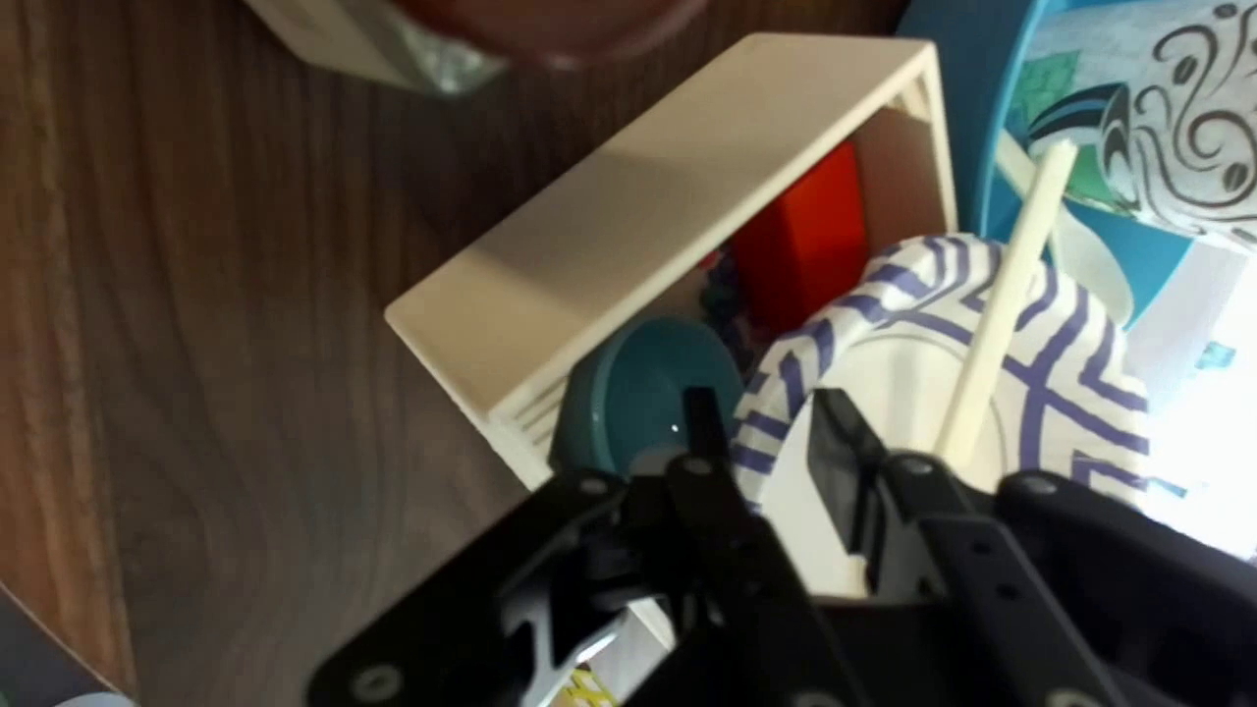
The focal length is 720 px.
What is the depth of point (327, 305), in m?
0.17
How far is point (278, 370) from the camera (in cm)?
16.6
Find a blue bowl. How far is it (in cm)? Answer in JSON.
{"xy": [661, 356], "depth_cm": 19.1}
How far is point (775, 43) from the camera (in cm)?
19.2
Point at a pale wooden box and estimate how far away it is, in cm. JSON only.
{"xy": [577, 263], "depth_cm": 15.3}
